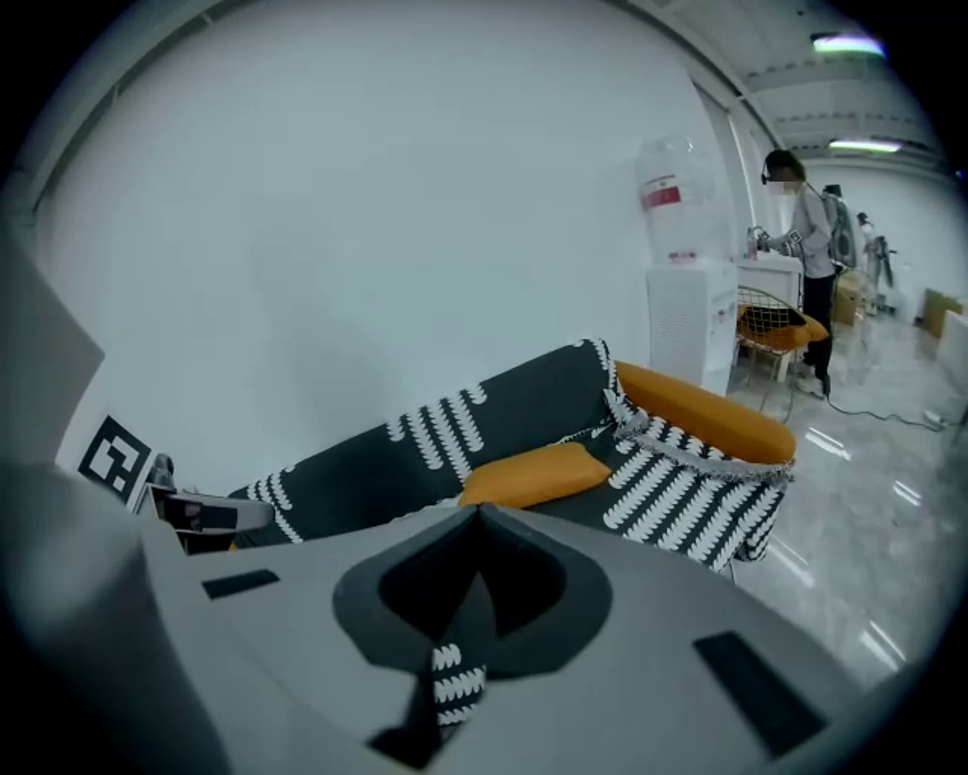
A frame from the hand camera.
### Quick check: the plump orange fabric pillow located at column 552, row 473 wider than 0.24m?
no

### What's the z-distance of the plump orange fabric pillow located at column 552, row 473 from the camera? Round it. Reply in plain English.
It's roughly 0.50m from the lens.

